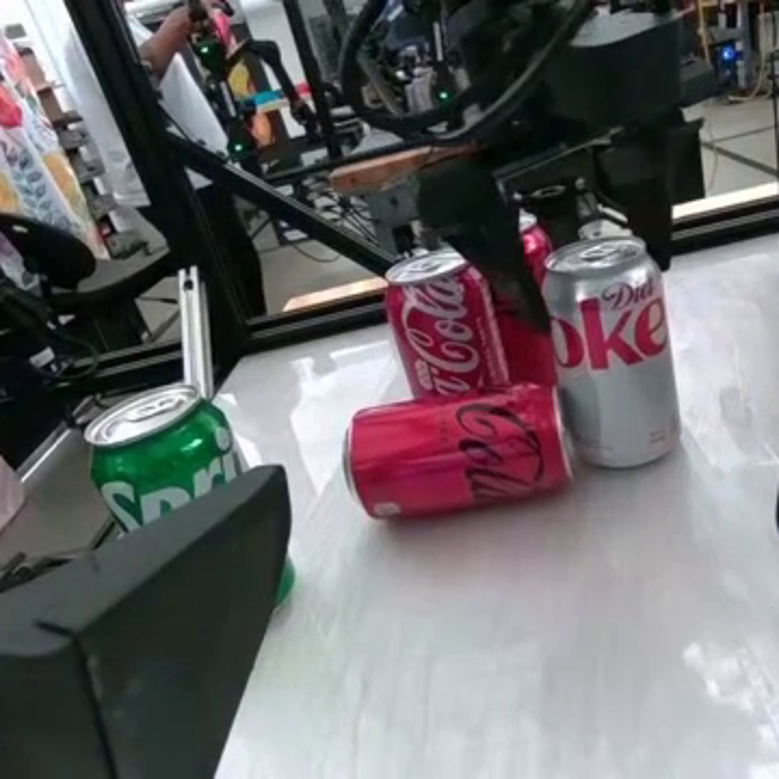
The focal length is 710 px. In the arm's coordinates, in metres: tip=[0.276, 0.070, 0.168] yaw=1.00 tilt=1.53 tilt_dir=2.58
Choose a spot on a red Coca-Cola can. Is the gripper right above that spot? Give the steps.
Red Coca-Cola can: at (444, 325)
Going straight down, the gripper lands: below the picture
Offset right in the picture ≈ -0.042 m
Offset up in the picture ≈ 0.307 m
Picture right, in the arm's axes = (cos(yaw), sin(yaw)) = (cos(1.00), sin(1.00)) = (0.540, 0.841)
Picture up, in the arm's axes = (-sin(yaw), cos(yaw)) = (-0.841, 0.540)
Move = offset right × picture right + offset up × picture up = -0.042 × (0.540, 0.841) + 0.307 × (-0.841, 0.540) = (-0.281, 0.130) m
Target = tip + move = (0.276, 0.070) + (-0.281, 0.130) = (-0.005, 0.200) m
Length of the move = √((-0.281)² + 0.130²) = 0.310 m
Lined up (within 0.02 m)? 0.310 ≥ 0.02, so no
